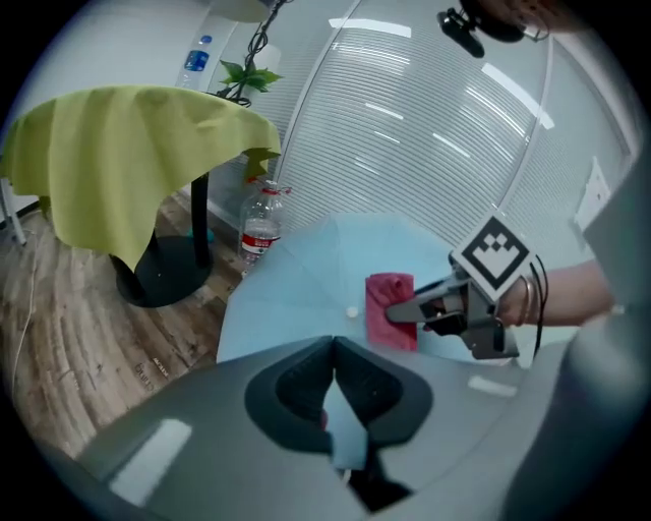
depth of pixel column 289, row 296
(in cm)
36.2 centimetres
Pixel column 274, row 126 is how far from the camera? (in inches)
16.2 inches
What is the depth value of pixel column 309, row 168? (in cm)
76.7 centimetres
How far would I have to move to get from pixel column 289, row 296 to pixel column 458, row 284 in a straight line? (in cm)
33.1 centimetres
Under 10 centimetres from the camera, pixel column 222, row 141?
no
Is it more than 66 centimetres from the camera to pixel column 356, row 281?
no
